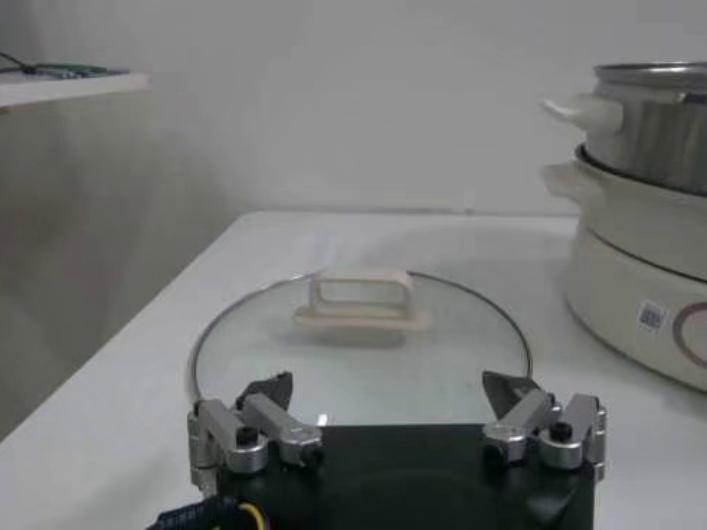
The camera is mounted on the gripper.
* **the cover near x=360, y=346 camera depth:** 0.410 metres
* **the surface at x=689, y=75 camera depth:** 0.296 metres
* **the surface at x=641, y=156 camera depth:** 0.335 metres
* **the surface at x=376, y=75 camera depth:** 0.678 metres
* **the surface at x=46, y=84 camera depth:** 0.453 metres
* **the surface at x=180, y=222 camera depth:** 0.807 metres
